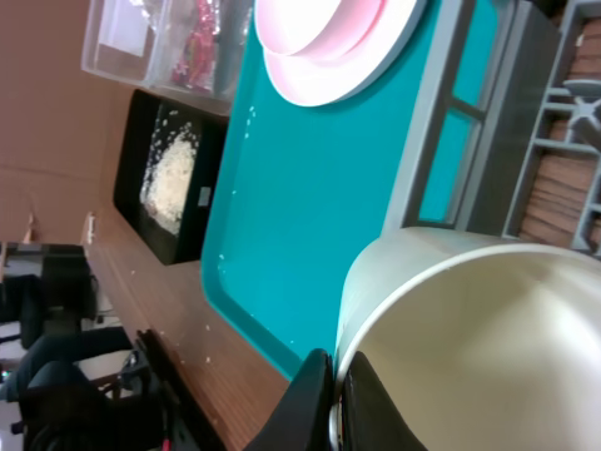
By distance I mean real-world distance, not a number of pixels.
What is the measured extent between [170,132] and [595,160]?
0.552m

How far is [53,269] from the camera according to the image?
12.761 ft

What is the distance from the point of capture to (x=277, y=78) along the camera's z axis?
0.377m

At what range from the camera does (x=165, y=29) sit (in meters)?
0.456

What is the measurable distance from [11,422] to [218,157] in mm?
320

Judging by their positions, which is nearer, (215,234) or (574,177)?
(574,177)

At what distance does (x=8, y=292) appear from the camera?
3647 millimetres

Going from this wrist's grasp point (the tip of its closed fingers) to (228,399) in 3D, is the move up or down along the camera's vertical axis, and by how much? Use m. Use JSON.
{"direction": "down", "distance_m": 0.153}

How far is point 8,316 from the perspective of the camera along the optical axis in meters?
3.660

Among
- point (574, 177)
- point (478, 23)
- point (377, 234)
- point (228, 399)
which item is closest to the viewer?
point (574, 177)

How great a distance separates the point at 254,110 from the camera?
43.9 cm

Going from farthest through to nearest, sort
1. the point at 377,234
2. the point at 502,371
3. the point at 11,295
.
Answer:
the point at 11,295, the point at 377,234, the point at 502,371

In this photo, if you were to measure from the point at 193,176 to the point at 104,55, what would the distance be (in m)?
0.316

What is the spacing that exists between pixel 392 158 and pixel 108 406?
1.349 feet

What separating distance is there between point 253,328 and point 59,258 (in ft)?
13.556

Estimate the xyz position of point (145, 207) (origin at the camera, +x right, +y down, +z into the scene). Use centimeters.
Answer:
(-24.4, -2.9, 66.8)

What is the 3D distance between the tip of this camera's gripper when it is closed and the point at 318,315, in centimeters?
24.9

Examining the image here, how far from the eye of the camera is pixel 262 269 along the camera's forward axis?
41.1cm

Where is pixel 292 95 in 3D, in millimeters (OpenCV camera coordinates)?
(-6, -114, 359)

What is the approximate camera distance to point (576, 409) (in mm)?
106

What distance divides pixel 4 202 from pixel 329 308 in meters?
0.807

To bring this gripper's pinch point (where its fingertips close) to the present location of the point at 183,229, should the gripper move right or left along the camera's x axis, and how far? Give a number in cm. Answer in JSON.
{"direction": "left", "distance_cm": 13.9}

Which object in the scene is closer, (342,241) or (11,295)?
(342,241)

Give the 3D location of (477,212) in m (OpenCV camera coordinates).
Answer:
(0.084, -0.006, 0.186)

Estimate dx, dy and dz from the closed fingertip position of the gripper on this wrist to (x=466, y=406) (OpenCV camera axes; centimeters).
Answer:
(4.5, 2.4, 3.1)

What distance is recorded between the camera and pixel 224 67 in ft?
1.586

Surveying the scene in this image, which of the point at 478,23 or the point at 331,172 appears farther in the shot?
the point at 331,172
